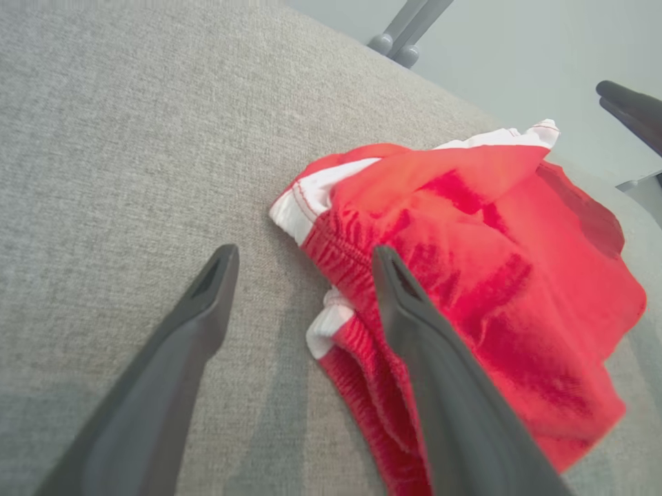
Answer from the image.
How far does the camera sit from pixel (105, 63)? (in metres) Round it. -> Roughly 0.12 m.
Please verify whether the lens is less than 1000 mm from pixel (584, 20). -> Yes
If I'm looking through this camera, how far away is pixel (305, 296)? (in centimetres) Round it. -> Maybe 13 cm.
